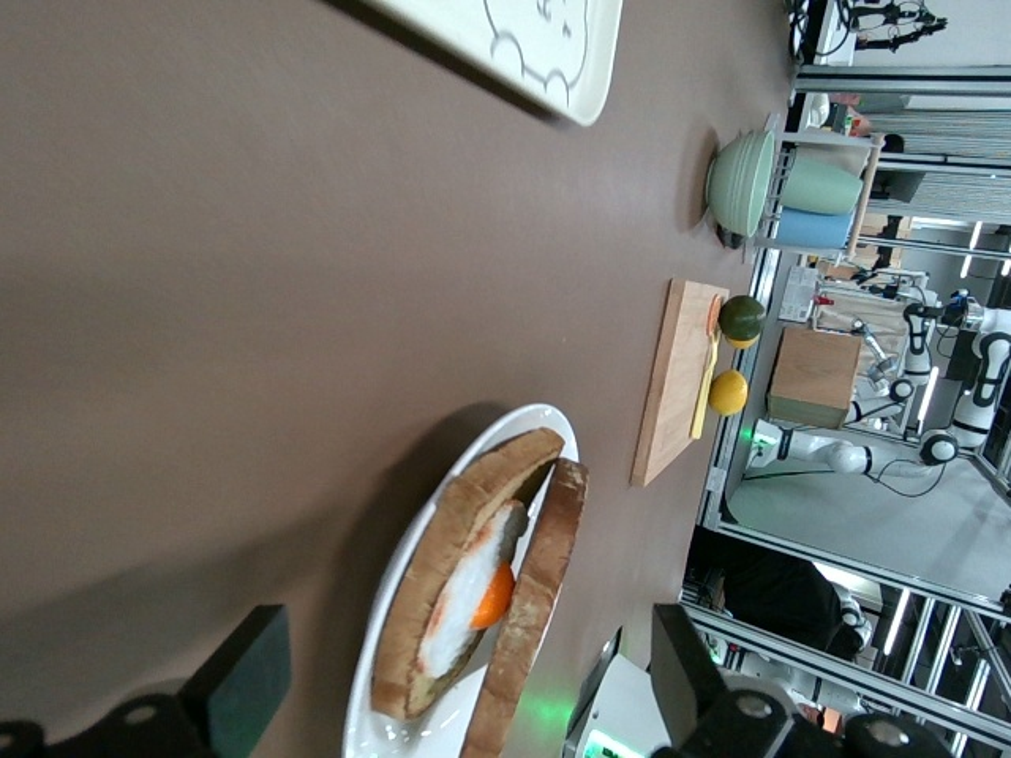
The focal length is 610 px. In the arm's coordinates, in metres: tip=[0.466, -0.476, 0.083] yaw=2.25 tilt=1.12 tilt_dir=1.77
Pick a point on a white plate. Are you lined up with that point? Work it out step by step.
White plate: pixel (373, 735)
Going straight down, the gripper lands at: (245, 514)
Error right in the picture: about 0.015 m
Error up in the picture: about -0.132 m
Picture right, in the arm's axes = (cos(yaw), sin(yaw)) = (cos(2.25), sin(2.25)) = (-0.628, 0.778)
Picture up, in the arm's axes = (-sin(yaw), cos(yaw)) = (-0.778, -0.628)
Move = error right * picture right + error up * picture up = 0.015 * (-0.628, 0.778) + (-0.132) * (-0.778, -0.628) = (0.093, 0.095) m
Goal = tip + move = (0.466, -0.476) + (0.093, 0.095) = (0.559, -0.381) m
Distance to move = sqrt(0.093^2 + 0.095^2) = 0.133 m
Lined up (within 0.02 m)? 0.133 >= 0.02, so no
